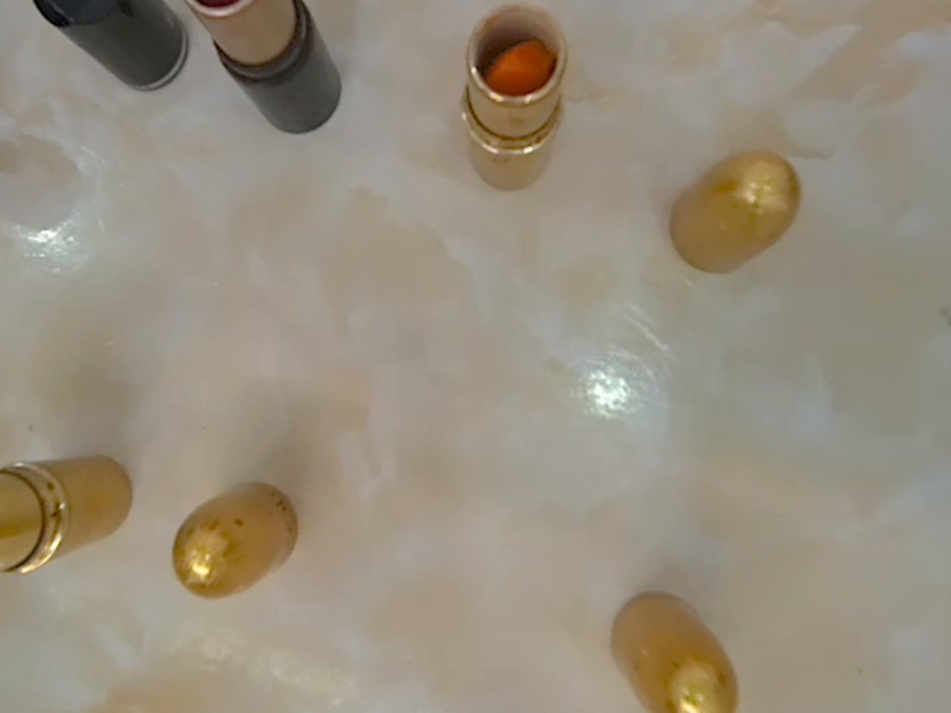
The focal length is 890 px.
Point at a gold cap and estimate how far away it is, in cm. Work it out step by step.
Location: (737, 209)
Endpoints: (709, 170), (761, 250)
Apparent span = sqrt((761 - 709)^2 + (250 - 170)^2) = 95 px
Real span: about 1.7 cm
Depth = focal length * real span / apparent span = 890 * 1.7 / 95 = 15.9 cm
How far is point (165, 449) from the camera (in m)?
0.208
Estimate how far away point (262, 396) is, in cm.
20.7
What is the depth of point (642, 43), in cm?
20.6
